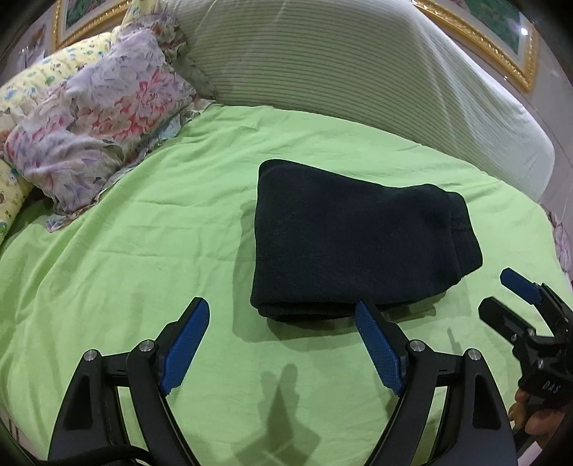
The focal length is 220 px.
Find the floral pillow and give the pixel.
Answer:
[96,121]

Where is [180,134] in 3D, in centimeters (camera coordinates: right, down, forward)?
(-19.4, -20.1, 35.7)

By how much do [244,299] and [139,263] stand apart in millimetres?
133

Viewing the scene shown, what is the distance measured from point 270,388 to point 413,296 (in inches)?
6.05

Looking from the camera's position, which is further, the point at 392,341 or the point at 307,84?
the point at 307,84

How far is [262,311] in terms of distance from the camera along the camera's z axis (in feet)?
0.54

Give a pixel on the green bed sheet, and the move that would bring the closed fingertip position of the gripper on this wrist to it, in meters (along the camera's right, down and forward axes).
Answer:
[143,251], offset (-0.166, -0.021, 0.096)

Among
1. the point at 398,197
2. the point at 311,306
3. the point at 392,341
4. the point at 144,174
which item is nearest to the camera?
the point at 392,341

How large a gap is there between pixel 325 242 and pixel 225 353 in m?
0.13

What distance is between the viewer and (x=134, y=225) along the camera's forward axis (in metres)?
0.25

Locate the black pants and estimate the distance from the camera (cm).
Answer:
(358,247), 18.7 cm

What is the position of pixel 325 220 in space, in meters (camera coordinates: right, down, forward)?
(0.039, -0.017, 0.195)

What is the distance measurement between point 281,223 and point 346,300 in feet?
0.27

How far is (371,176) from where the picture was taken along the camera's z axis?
0.33m

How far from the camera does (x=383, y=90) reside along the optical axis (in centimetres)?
35.1

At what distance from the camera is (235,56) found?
33.0cm

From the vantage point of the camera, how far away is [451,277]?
0.594 feet

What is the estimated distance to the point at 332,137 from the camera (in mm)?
375

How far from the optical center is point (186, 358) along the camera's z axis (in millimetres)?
77

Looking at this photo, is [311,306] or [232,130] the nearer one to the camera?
[311,306]
